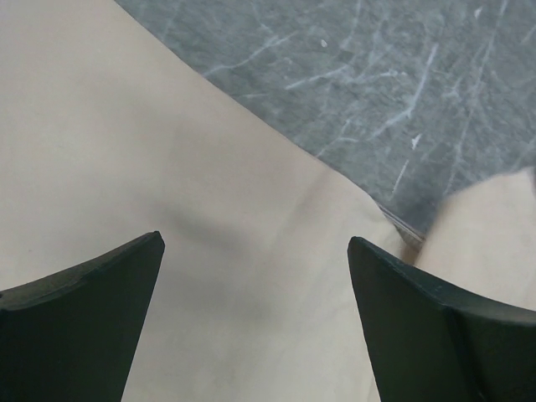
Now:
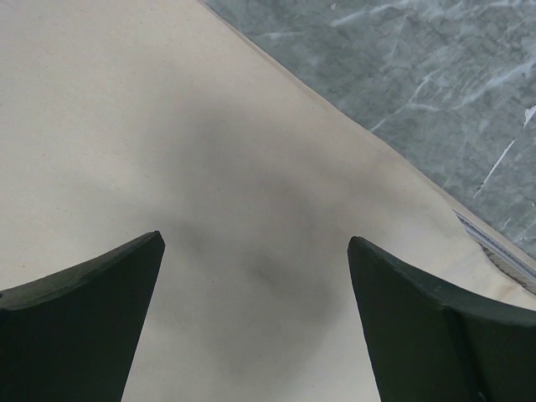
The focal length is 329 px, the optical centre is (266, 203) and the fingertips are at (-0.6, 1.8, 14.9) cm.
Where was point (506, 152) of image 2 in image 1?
[405, 168]
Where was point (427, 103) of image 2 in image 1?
[350, 137]
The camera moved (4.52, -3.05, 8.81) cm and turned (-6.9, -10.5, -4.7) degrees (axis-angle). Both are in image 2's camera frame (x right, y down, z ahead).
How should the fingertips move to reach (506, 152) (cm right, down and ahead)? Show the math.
Match in image 1: (405, 168)
Lens distortion: small, but the shift is too small to rely on once the turn is undone
Depth: about 28.5 cm
Right of the camera: about 21.1 cm
Down from the camera: about -4.4 cm
From the fingertips = (right, down, depth) - fingertips = (21.1, -4.4, 28.5) - (-0.6, 1.8, 14.9) = (21.7, -6.2, 13.6) cm
Is that point where the fingertips would close? no
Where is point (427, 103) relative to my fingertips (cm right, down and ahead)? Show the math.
Match in image 1: (350, 137)
Lens distortion: small
With the camera's turn undone = (350, 137) rotated by (6.9, 10.5, 4.7) degrees = (430, 99)
Disparity in y = 99 - 103 = -4 px, too small to triangulate
Depth: about 25.3 cm
Right of the camera: about 12.5 cm
Down from the camera: about -7.8 cm
From the fingertips = (right, down, depth) - fingertips = (12.5, -7.8, 25.3) - (-0.6, 1.8, 14.9) = (13.1, -9.6, 10.4) cm
Is that point where the fingertips would close? no
